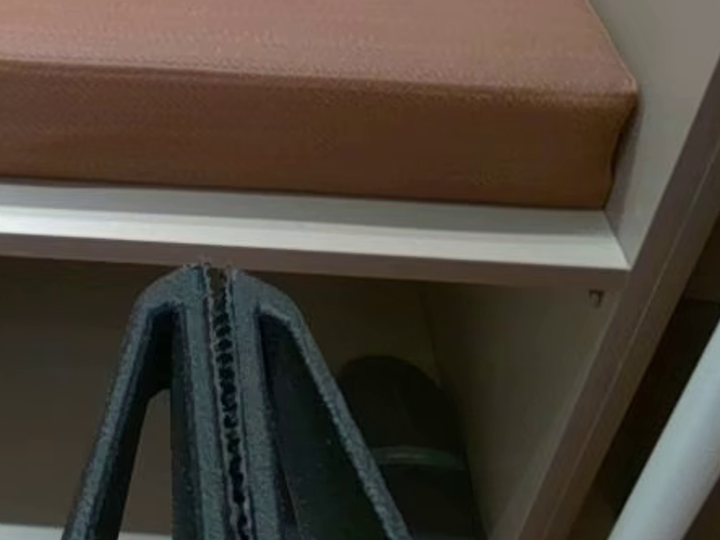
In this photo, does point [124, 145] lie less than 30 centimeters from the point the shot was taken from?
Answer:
no
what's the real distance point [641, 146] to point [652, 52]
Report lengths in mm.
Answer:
53
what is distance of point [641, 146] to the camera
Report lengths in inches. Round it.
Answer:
26
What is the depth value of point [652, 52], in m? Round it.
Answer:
0.67
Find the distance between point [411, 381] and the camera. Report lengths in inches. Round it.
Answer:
40
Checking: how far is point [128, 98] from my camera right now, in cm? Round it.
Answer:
63
